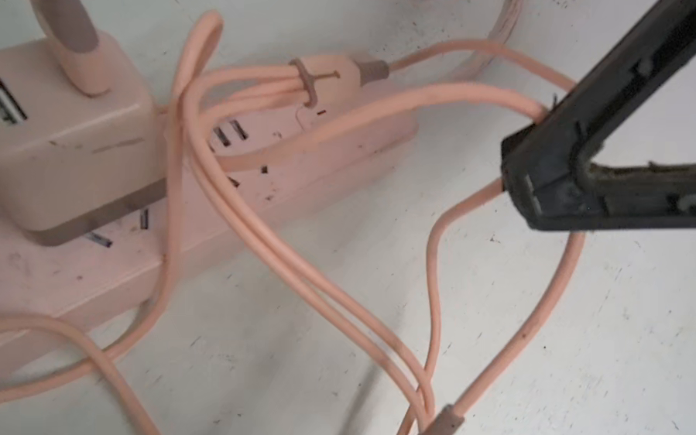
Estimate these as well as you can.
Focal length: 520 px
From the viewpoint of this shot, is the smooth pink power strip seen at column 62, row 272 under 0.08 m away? No.
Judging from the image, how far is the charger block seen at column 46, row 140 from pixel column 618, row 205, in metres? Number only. 0.132
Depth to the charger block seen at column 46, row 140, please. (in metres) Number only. 0.148
